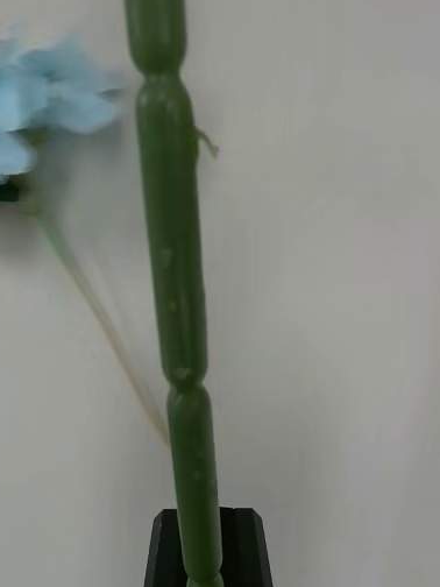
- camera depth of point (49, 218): 32cm
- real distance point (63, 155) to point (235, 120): 13cm
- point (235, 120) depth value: 27cm
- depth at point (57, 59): 24cm
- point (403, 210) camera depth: 24cm
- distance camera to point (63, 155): 31cm
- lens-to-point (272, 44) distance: 26cm
